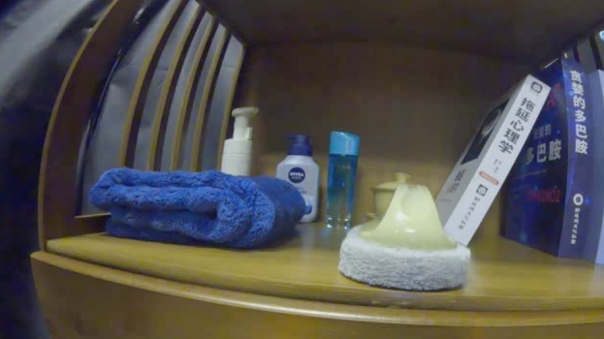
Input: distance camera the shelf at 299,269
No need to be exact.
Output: 7in, roughly.
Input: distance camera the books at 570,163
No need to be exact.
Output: 10in, roughly.
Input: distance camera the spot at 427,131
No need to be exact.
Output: 19in, roughly.
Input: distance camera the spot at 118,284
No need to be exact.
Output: 6in, roughly.
